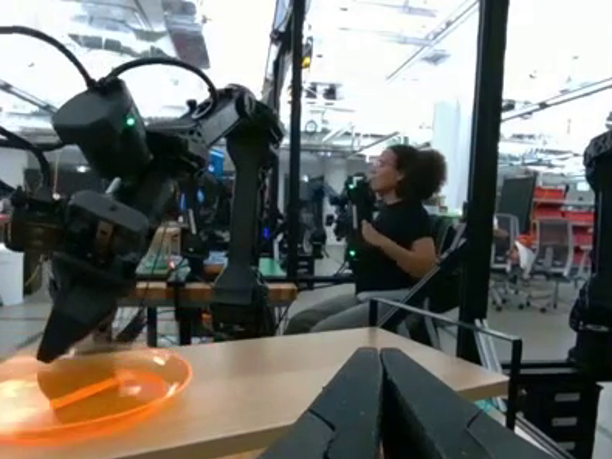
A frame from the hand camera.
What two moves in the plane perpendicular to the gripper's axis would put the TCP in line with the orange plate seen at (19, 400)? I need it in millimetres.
217 millimetres to the left and 126 millimetres down
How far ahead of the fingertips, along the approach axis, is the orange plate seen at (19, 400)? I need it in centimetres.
18.0 centimetres
